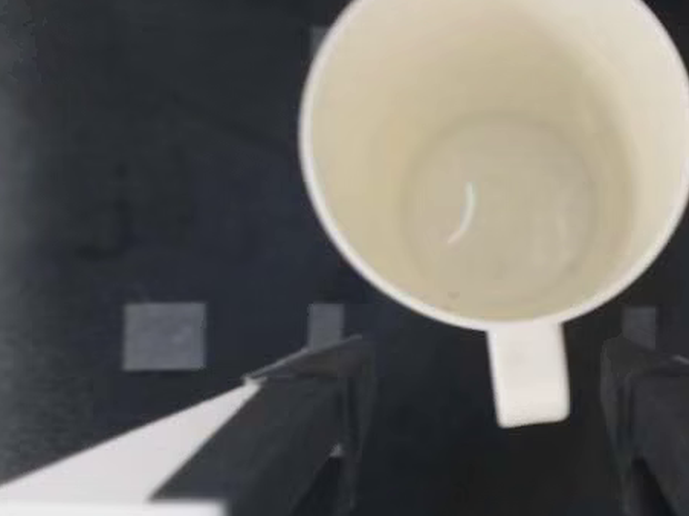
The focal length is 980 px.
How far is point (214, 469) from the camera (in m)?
0.08
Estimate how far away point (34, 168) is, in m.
0.28
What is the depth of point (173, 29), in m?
0.28
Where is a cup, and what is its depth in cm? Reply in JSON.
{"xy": [500, 138], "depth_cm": 27.8}
